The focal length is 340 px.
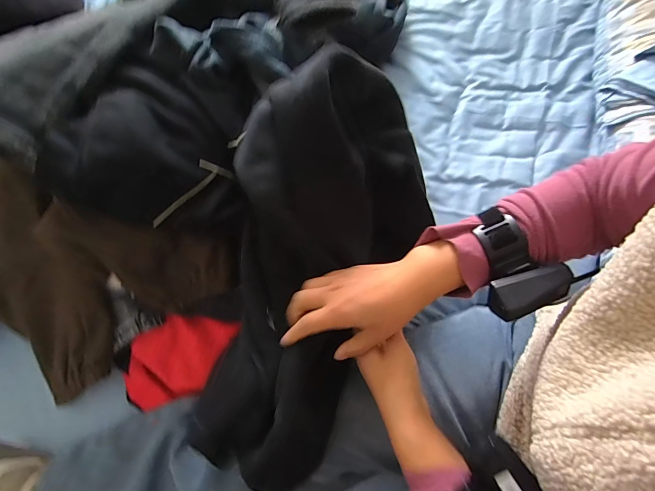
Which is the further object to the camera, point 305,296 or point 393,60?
point 393,60

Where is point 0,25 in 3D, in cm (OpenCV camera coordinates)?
(-50.7, -34.1, 56.0)

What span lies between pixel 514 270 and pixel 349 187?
197 millimetres

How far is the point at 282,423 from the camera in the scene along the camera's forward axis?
0.357m

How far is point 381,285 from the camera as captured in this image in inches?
12.41

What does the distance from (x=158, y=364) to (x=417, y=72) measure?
0.689 meters

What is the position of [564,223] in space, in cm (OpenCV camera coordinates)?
(21.0, -1.9, 29.7)

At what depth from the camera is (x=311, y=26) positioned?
1.796 feet

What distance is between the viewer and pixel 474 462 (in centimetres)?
27.2

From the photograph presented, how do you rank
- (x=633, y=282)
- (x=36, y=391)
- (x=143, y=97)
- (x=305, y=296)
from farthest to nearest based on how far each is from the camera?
(x=36, y=391)
(x=143, y=97)
(x=305, y=296)
(x=633, y=282)

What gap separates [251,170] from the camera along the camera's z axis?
0.392m

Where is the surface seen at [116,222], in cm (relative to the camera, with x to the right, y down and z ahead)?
(-25.4, -2.7, 42.2)

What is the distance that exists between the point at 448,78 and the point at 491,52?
0.381 ft

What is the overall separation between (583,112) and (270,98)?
611 millimetres

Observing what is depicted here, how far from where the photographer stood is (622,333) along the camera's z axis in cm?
21.4

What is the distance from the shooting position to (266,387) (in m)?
0.366

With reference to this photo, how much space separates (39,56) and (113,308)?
0.331 metres

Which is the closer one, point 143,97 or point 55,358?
point 143,97

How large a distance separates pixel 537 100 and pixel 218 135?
598 millimetres

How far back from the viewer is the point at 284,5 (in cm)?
53.9

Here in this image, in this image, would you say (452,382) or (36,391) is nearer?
(452,382)

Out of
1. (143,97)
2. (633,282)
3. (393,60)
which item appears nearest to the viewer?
(633,282)

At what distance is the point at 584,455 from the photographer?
0.191 metres
